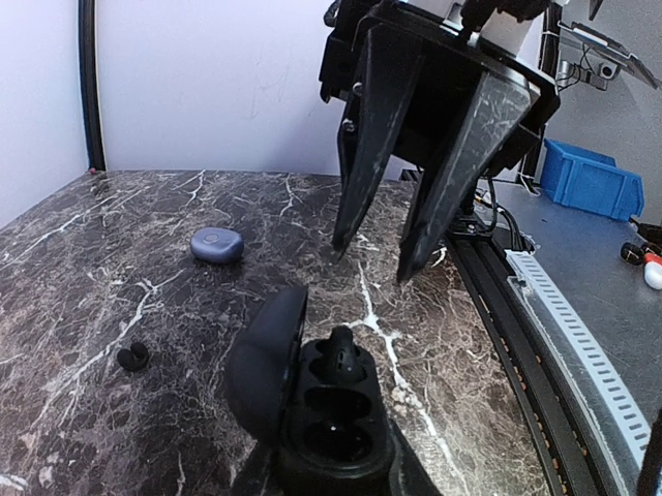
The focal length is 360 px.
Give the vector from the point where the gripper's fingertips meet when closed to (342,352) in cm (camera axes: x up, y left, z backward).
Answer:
(2.6, -0.3, -0.2)

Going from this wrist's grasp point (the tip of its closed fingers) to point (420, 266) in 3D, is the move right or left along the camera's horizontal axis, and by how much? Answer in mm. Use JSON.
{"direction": "right", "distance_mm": 26}

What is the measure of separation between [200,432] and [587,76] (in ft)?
3.11

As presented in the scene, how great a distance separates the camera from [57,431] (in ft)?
0.59

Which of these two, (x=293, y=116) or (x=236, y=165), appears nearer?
(x=293, y=116)

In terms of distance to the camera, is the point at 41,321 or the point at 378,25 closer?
the point at 378,25

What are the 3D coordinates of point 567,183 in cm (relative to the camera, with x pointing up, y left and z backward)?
(13.6, -50.4, -60.3)

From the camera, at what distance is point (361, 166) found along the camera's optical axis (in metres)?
0.10

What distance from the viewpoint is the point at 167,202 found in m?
0.53

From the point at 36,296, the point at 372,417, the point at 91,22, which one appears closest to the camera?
the point at 372,417

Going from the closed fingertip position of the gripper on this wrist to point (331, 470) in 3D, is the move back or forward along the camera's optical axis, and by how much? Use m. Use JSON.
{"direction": "back", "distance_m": 0.035}

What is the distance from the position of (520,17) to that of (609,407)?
302mm

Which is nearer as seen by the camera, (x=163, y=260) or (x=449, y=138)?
(x=449, y=138)

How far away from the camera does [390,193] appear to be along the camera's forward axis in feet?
1.98

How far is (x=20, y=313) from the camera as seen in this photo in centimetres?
27.2

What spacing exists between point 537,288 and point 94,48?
3.139 feet

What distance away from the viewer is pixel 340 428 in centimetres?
7.2

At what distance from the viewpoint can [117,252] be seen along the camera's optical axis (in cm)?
38.8

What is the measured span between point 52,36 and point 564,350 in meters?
0.97

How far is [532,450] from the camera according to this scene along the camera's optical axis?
6.4 cm

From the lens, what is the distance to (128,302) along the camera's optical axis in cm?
31.1

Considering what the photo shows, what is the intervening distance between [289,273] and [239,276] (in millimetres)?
53

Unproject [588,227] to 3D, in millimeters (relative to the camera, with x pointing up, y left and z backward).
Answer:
(41, -500, -539)

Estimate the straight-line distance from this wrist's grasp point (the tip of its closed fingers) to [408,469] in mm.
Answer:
33

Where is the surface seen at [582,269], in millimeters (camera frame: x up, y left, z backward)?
(-28, -368, -409)

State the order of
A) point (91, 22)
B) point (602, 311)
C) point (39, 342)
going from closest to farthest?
point (39, 342)
point (602, 311)
point (91, 22)

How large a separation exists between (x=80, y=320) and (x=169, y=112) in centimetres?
56.2
